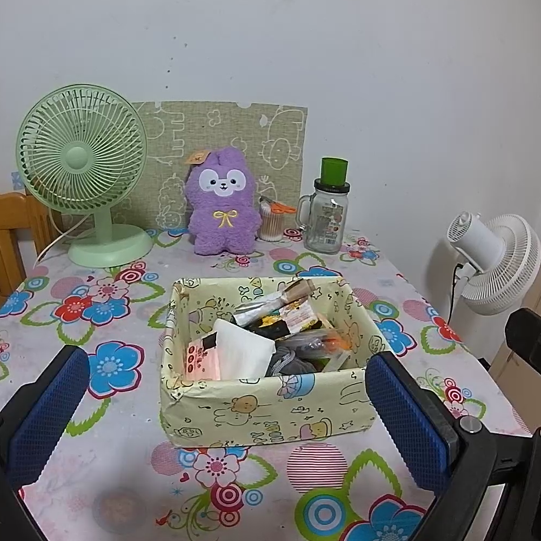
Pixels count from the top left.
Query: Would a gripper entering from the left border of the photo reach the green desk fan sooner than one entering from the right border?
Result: yes
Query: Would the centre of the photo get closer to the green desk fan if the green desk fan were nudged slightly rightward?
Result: yes
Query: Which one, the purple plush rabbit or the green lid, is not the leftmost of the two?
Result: the green lid
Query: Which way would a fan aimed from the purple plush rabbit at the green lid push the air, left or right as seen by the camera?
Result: right
